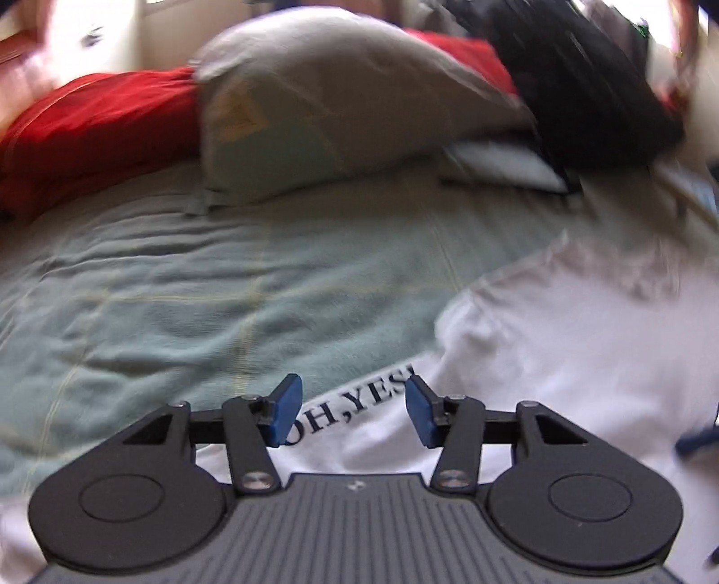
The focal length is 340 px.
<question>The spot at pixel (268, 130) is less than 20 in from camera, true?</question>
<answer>Yep.</answer>
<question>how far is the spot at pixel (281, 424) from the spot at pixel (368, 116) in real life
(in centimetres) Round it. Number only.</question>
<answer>35</answer>
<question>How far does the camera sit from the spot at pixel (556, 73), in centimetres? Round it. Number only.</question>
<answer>33</answer>
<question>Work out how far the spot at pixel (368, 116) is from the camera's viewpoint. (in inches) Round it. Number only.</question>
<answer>14</answer>
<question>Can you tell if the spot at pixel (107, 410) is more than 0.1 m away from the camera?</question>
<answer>Yep.</answer>
